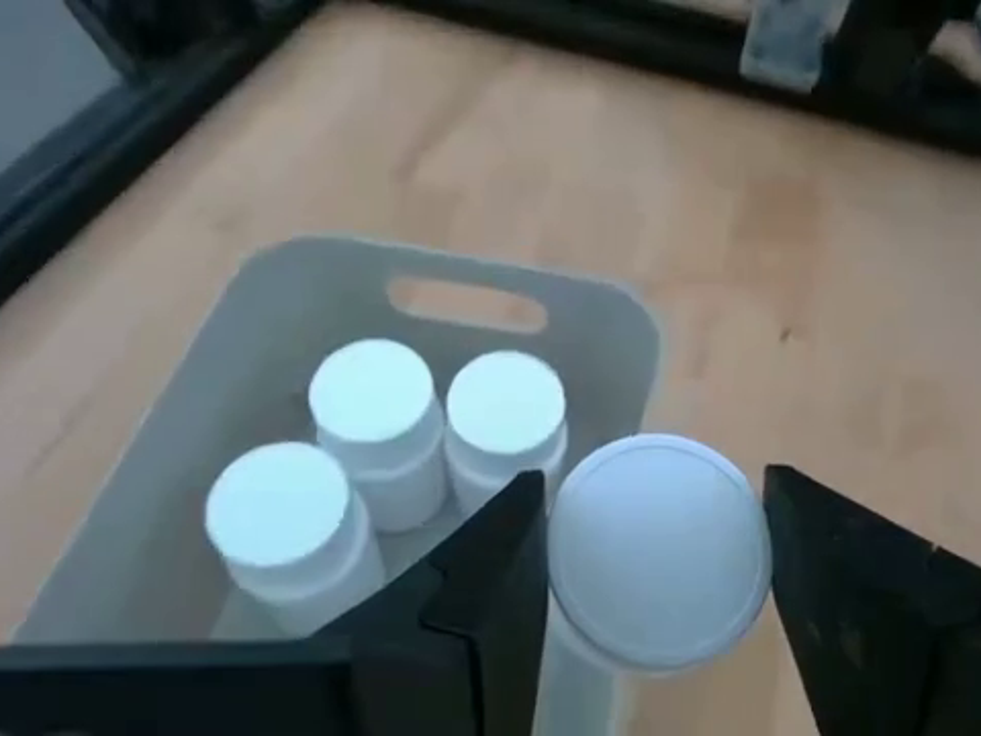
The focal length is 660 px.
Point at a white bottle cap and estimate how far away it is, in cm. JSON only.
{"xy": [375, 409], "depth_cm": 19.7}
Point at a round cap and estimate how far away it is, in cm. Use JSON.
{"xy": [657, 532], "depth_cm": 9.9}
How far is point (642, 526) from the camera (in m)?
0.10
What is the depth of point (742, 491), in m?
0.10
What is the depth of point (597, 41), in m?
0.46
